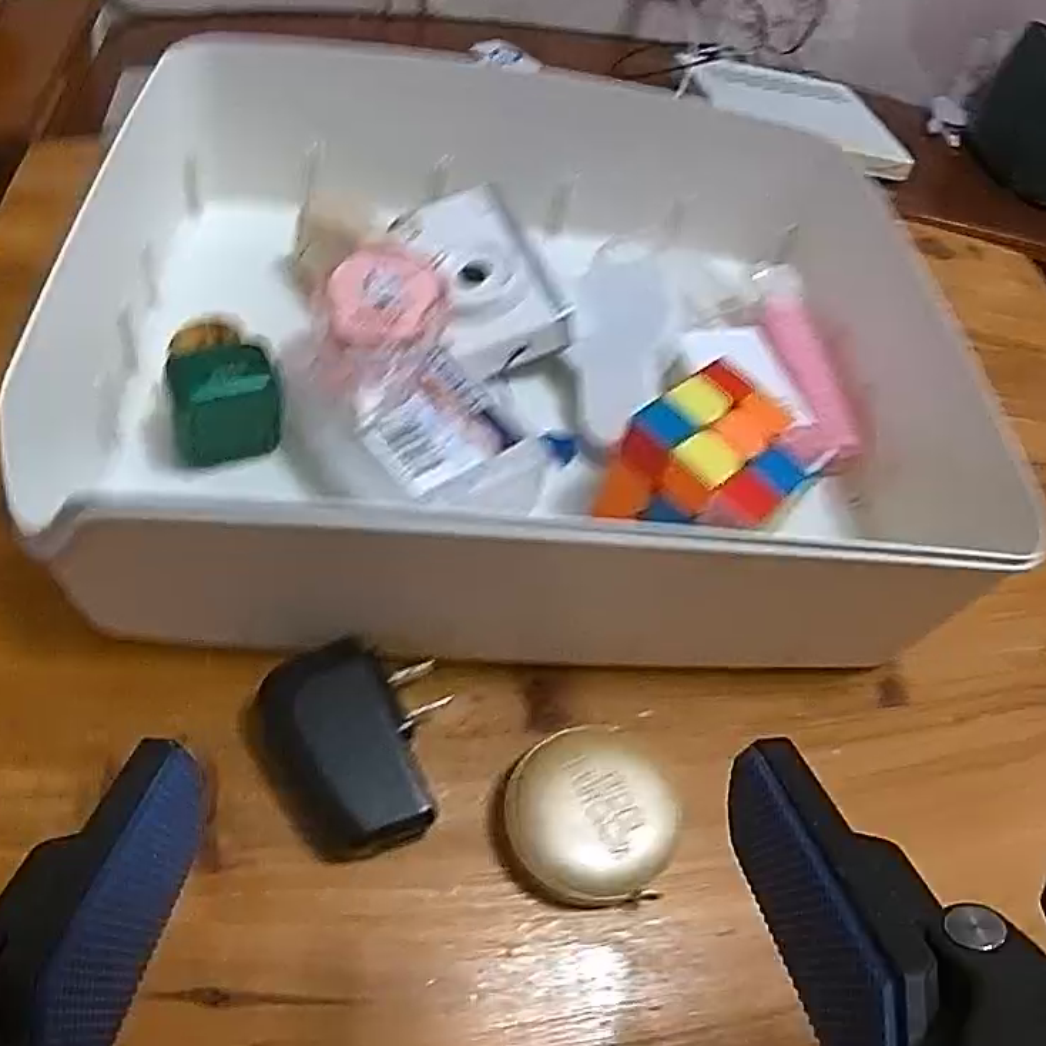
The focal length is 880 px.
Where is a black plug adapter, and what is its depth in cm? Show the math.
Position in the image: (342, 748)
Edge pixels: (324, 646), (401, 843)
Span in pixels = √((401 − 324)² + (843 − 646)²) = 212 px
Actual span ≈ 5.8 cm
Depth = focal length × actual span / span in pixels = 880 × 5.8 / 212 = 24.1 cm
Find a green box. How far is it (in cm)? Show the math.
Position in the image: (224, 406)
Edge pixels: (218, 345), (234, 461)
Span in pixels = √((234 − 218)² + (461 − 345)²) = 117 px
Actual span ≈ 4.0 cm
Depth = focal length × actual span / span in pixels = 880 × 4.0 / 117 = 30.1 cm
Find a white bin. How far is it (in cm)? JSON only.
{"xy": [456, 592], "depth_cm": 22.5}
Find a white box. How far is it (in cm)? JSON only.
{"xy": [506, 278], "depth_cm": 32.5}
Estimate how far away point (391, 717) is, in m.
0.233
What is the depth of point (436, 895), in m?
0.229
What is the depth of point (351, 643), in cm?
24.4
